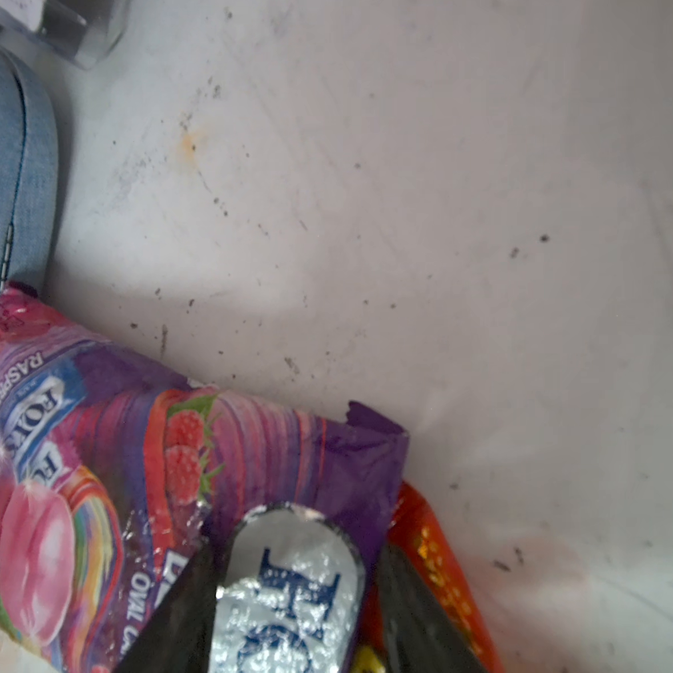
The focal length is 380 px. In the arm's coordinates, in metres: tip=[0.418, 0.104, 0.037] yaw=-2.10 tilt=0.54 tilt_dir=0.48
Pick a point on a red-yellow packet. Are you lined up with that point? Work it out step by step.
Red-yellow packet: pixel (415, 534)
Spot straight below the gripper: (291, 570)
Error right in the image ≈ 0.028 m
Error up in the image ≈ 0.010 m
Image right, in the arm's axes = (cos(yaw), sin(yaw)) = (cos(-2.10), sin(-2.10)) = (-0.505, -0.863)
Image up, in the arm's axes = (-sin(yaw), cos(yaw)) = (0.863, -0.505)
Move = error right × image right + error up × image up = 0.028 × (-0.505, -0.863) + 0.010 × (0.863, -0.505) = (-0.006, -0.029) m
New position = tip + move = (0.418, 0.104) + (-0.006, -0.029) = (0.412, 0.075) m
Distance to move = √((-0.006)² + (-0.029)²) = 0.030 m
Lined up (within 0.02 m)? 0.030 ≥ 0.02, so no
